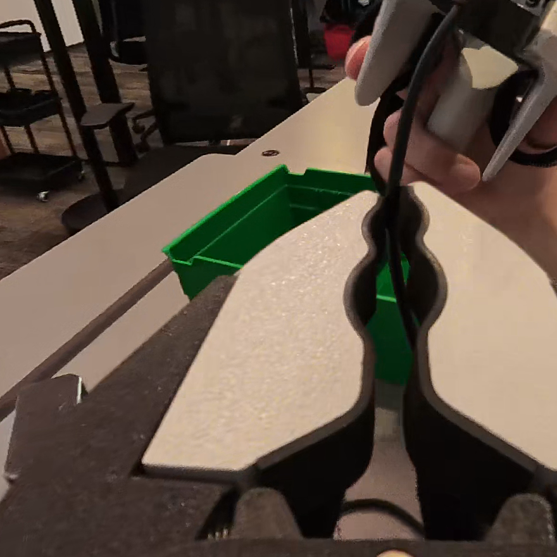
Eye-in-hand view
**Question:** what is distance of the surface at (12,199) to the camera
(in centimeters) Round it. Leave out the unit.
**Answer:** 270

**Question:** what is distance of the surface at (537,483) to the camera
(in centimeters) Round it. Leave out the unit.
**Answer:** 6

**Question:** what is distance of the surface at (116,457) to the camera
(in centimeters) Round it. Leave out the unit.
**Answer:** 7

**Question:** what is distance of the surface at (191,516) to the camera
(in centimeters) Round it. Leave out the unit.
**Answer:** 7

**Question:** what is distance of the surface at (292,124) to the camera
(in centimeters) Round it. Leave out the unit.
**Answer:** 115

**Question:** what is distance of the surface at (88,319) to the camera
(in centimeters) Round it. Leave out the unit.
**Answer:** 59

